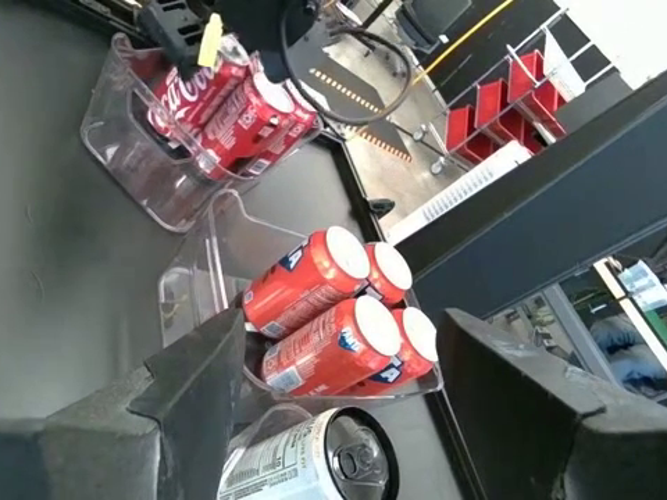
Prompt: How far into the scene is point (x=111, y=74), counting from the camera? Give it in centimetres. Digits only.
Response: 36.1

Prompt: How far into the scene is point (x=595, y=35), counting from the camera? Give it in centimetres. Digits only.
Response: 418.0

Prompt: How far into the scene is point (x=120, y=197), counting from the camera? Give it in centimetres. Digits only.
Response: 41.7

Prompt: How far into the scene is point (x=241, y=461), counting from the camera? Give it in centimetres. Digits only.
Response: 25.9

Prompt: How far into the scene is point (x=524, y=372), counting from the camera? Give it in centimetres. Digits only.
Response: 7.4

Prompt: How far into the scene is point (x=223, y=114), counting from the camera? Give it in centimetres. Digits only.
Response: 47.2

